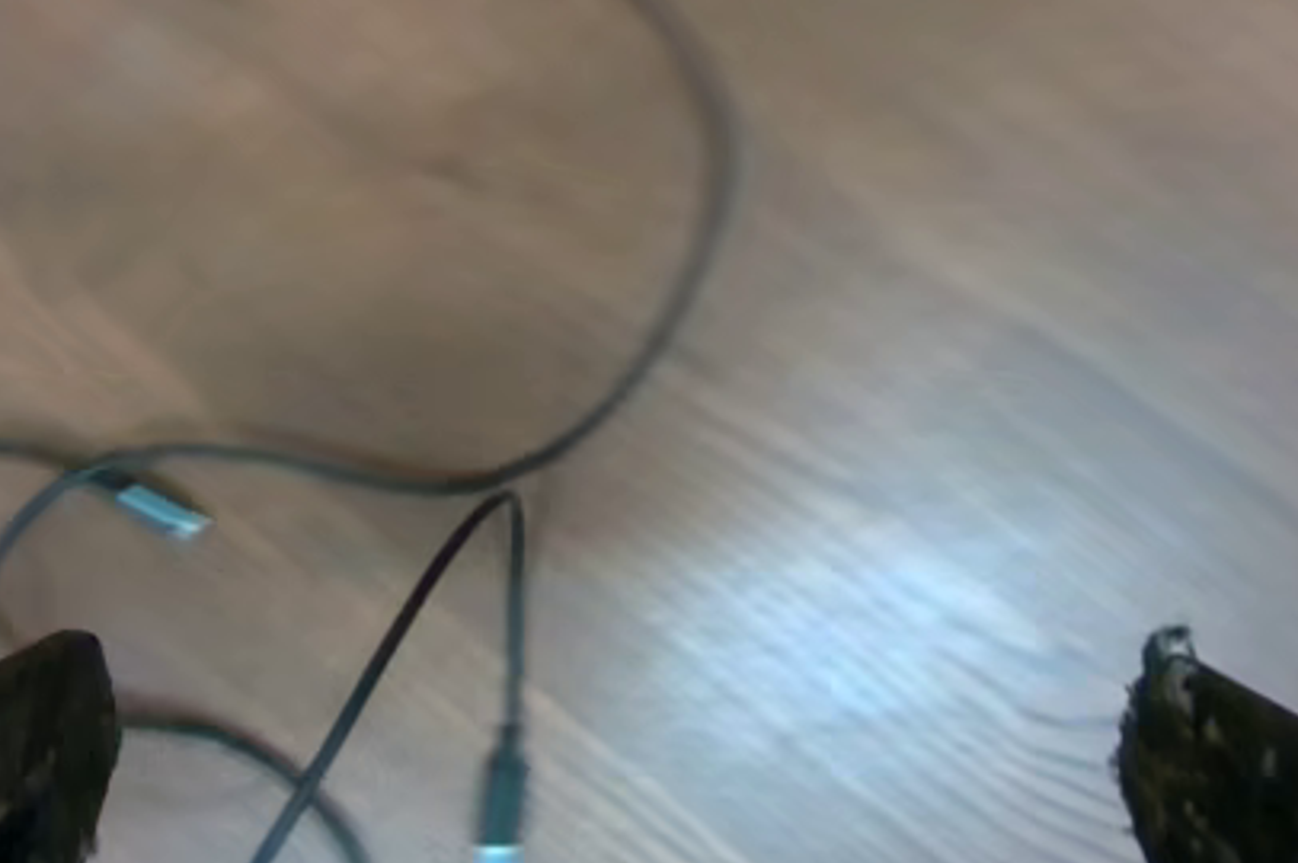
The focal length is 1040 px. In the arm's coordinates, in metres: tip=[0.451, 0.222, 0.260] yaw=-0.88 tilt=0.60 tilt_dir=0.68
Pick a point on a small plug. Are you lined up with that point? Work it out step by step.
Small plug: at (155, 506)
Where the gripper would land if lowered straight down: (617, 540)
Error right in the picture ≈ -0.162 m
Error up in the picture ≈ 0.009 m
Picture right, in the arm's axes = (cos(yaw), sin(yaw)) = (cos(-0.88), sin(-0.88)) = (0.637, -0.771)
Picture up, in the arm's axes = (-sin(yaw), cos(yaw)) = (0.771, 0.637)
Move = error right · picture right + error up · picture up = -0.162 · (0.637, -0.771) + 0.009 · (0.771, 0.637) = (-0.096, 0.131) m
Target = tip + move = (0.451, 0.222) + (-0.096, 0.131) = (0.355, 0.353) m
Length of the move = √((-0.096)² + 0.131²) = 0.162 m
Lined up (within 0.02 m)? 0.162 ≥ 0.02, so no
